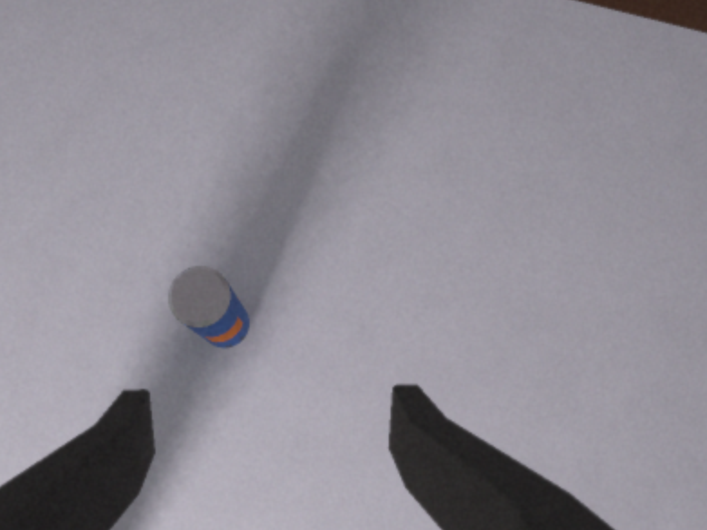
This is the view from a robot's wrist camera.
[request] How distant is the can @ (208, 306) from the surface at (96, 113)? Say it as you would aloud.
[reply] fourteen inches
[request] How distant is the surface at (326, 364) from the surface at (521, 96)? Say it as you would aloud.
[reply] fifteen inches
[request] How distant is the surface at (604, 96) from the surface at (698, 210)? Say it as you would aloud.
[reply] six inches
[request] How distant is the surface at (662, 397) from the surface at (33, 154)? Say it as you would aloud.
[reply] twenty-nine inches
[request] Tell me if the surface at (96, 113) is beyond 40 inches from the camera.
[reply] no
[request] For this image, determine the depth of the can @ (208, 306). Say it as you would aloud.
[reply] sixteen inches
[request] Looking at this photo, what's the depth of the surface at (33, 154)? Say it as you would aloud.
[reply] twenty-three inches
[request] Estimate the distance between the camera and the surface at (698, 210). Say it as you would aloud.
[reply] twenty-four inches
